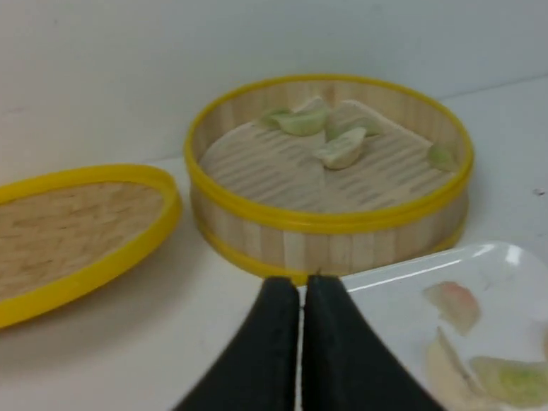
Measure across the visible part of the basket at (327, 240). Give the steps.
Actual size ~ 23.4 cm
Opposite edges: (191, 183), (474, 165)
Apparent size = sqrt((474 - 191)**2 + (183 - 165)**2) = 284 px
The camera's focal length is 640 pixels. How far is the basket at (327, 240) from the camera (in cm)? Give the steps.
Depth = focal length * actual size / apparent size = 640 * 23.4 / 284 = 52.7 cm
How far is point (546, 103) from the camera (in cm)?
77.3
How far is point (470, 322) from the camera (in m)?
0.46
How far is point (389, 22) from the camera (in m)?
0.70
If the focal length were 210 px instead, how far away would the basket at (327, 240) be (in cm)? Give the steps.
Depth = focal length * actual size / apparent size = 210 * 23.4 / 284 = 17.3 cm
